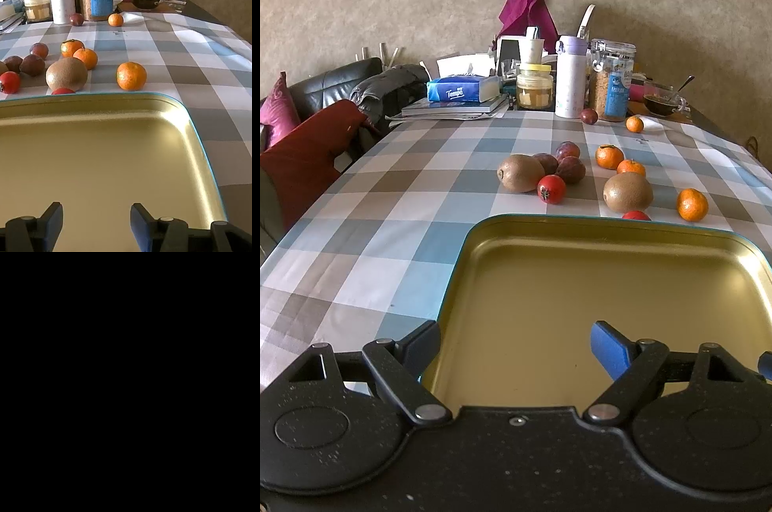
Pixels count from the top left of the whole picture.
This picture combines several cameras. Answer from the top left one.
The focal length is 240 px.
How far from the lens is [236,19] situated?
67.26 inches

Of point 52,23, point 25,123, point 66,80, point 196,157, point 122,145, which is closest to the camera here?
point 196,157

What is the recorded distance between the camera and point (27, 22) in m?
0.666

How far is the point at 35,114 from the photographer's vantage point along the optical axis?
287mm

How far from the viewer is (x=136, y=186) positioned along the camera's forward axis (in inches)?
8.83

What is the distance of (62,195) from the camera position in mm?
211

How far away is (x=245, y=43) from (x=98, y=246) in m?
0.610

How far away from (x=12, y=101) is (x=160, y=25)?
458 mm

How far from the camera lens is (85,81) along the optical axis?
0.335m

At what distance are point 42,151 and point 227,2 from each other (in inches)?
75.76

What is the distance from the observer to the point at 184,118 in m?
0.270

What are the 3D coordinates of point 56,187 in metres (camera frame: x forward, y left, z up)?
(0.218, 0.064, -0.058)

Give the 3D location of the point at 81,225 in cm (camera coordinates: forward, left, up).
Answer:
(19.0, 3.6, -8.3)

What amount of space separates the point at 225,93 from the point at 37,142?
0.286 m

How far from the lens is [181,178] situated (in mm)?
232

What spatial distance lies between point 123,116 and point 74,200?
4.90 inches

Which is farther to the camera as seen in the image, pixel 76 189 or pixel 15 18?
pixel 15 18

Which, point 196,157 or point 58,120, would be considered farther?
point 58,120

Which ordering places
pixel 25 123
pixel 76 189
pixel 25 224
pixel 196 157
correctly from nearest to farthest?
1. pixel 25 224
2. pixel 76 189
3. pixel 196 157
4. pixel 25 123

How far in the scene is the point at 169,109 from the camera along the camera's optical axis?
28.7 cm

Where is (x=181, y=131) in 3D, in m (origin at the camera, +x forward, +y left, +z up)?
(0.275, -0.063, -0.006)

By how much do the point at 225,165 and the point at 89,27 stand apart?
49.1cm
